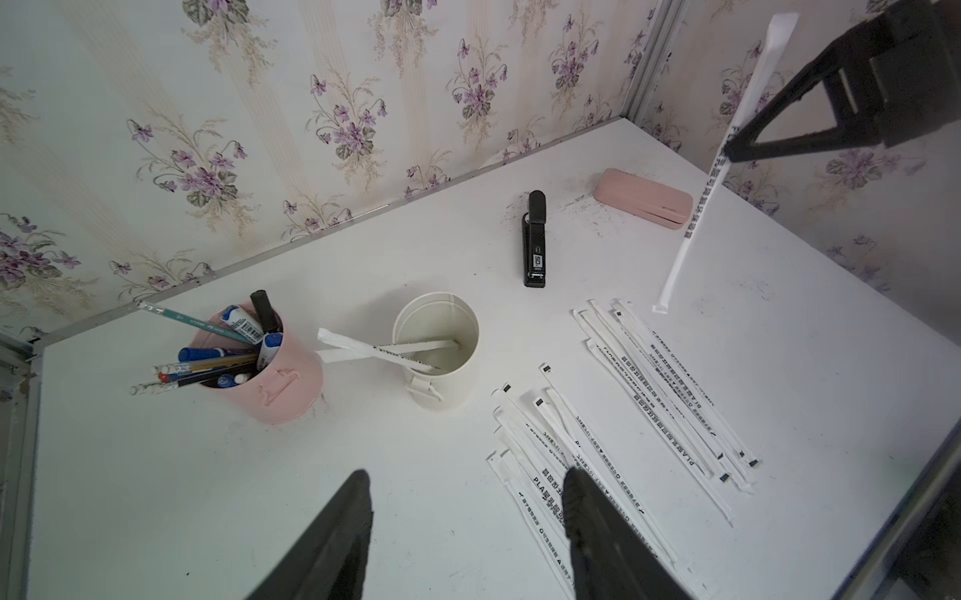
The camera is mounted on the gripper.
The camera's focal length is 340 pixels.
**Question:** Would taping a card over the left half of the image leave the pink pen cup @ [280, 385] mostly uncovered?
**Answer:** no

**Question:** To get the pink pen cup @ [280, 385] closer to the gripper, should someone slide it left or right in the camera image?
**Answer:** right

